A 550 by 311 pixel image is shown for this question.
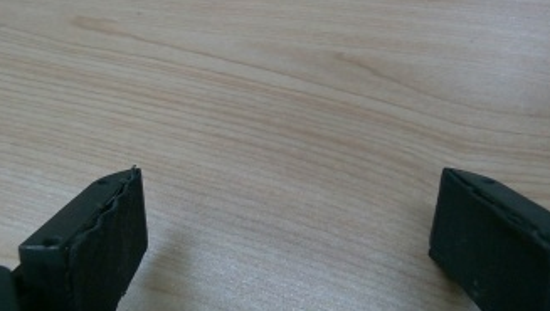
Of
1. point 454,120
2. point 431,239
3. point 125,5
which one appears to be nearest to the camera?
point 431,239

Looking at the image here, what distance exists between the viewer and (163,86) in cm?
13.9

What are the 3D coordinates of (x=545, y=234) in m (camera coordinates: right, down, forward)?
(0.044, 0.013, 0.061)

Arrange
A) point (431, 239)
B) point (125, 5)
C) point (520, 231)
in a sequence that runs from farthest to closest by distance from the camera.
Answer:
point (125, 5)
point (431, 239)
point (520, 231)

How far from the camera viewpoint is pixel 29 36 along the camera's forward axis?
0.158 m

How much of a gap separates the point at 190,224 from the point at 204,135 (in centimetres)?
3.3

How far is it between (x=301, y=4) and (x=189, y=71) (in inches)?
2.33

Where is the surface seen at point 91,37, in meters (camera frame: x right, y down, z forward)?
(-0.080, -0.051, 0.156)

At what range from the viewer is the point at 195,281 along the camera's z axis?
10.0 centimetres

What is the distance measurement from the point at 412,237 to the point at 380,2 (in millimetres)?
105

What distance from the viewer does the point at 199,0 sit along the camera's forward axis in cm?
16.6

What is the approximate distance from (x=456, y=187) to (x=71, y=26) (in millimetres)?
166

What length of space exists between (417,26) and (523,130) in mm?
58

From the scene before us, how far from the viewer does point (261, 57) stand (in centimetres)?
14.5

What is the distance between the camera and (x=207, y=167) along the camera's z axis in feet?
0.393

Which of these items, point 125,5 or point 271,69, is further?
point 125,5

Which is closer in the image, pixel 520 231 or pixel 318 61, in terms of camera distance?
pixel 520 231

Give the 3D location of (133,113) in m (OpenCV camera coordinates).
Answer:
(-0.052, -0.015, 0.133)

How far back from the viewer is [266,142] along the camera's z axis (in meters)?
0.124

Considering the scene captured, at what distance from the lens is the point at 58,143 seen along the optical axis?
12.7 cm

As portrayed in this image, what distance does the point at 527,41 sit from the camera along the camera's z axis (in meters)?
0.146

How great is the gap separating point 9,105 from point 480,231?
0.161 metres

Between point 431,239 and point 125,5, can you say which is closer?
point 431,239
